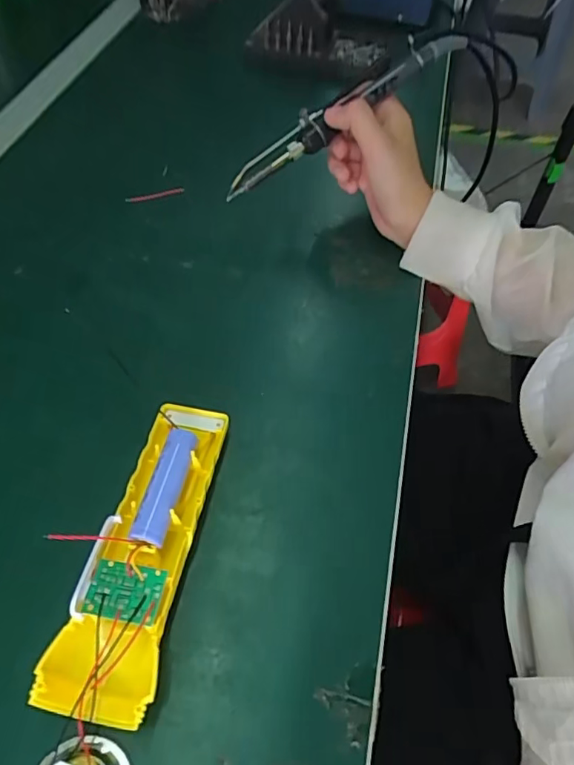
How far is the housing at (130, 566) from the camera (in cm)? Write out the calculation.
Opposite edges: (171, 403), (84, 722)
Real size across the view ≈ 17.3 cm
Size in pixels = √((171 - 84)² + (722 - 403)²) = 331 px
Focal length ≈ 520 px
Depth = focal length · real size / size in pixels = 520 · 17.3 / 331 = 27.2 cm
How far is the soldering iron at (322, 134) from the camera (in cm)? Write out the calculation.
Opposite edges: (226, 194), (452, 33)
Real size across the view ≈ 20.9 cm
Size in pixels = √((452 - 226)² + (194 - 33)²) = 277 px
Depth = focal length · real size / size in pixels = 520 · 20.9 / 277 = 39.2 cm
